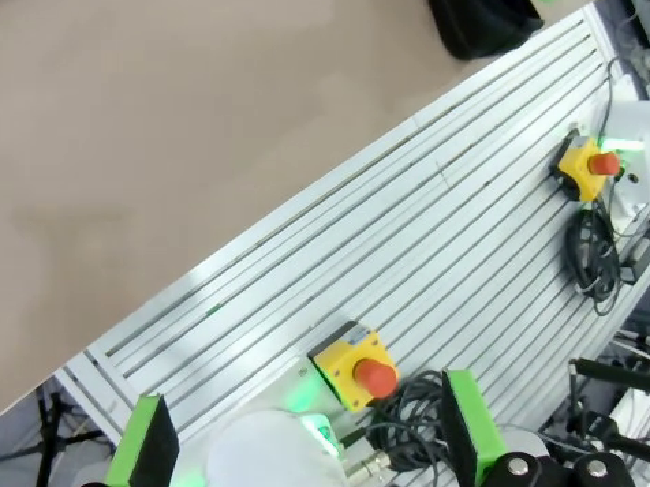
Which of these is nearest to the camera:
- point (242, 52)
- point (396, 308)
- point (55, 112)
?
point (55, 112)

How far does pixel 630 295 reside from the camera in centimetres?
87.1

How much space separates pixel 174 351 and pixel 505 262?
49.2 centimetres

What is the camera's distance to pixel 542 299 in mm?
764

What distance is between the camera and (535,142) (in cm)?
72.8

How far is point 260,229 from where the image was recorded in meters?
0.55

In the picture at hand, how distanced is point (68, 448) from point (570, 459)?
1.16 m

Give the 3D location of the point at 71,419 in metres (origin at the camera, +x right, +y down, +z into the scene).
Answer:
(-0.617, 0.430, 1.046)

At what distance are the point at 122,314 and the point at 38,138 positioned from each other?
15.3cm

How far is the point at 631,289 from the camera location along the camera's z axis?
0.87 m

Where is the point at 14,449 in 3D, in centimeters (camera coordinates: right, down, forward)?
(-85.8, 57.1, 109.7)

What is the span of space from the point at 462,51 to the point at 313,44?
0.16 m

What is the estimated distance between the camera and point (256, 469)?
0.46 m

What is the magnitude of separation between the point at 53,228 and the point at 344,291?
36.0 cm

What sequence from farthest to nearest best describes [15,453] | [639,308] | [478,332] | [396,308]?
[639,308] → [15,453] → [478,332] → [396,308]

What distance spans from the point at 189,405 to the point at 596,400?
0.75 meters

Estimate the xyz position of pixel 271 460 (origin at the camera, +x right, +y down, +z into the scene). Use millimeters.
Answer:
(-53, 219, 465)

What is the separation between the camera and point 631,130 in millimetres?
726

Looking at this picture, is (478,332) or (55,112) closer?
(55,112)

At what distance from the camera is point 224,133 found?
38.9 centimetres

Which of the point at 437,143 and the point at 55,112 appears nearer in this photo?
the point at 55,112

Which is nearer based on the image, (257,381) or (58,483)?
(257,381)

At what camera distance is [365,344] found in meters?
0.56
